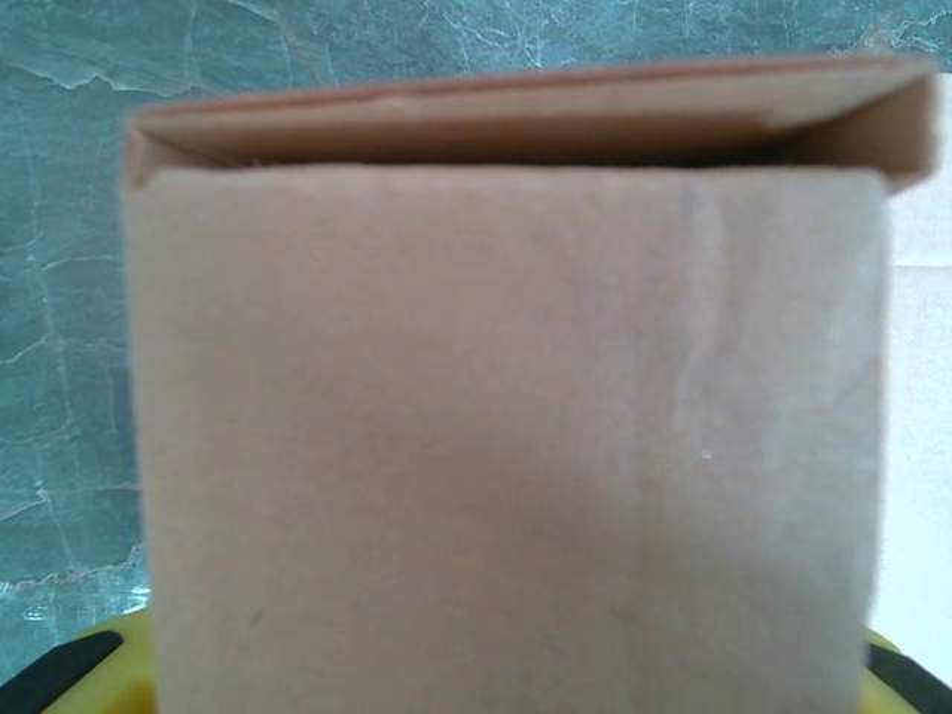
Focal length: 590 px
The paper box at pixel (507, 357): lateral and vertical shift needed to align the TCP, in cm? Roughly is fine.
right: 0; up: 5
